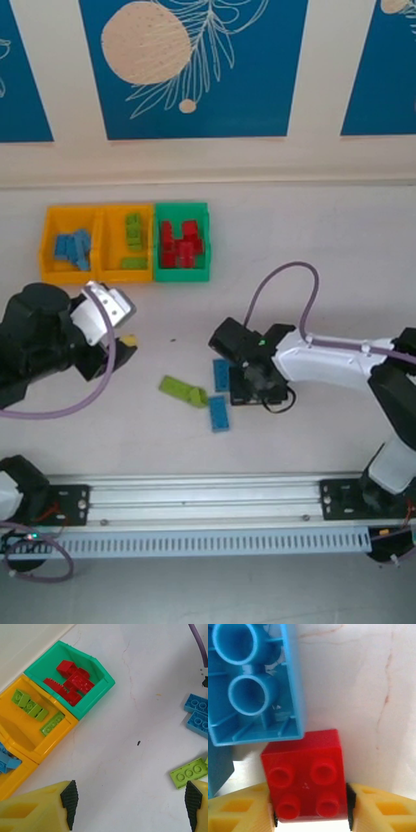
How far do the arm's fingertips sit from the end bin at column 6, row 786? Answer in a sentence.
=> The distance from the fingertips to the end bin at column 6, row 786 is 36.2 cm.
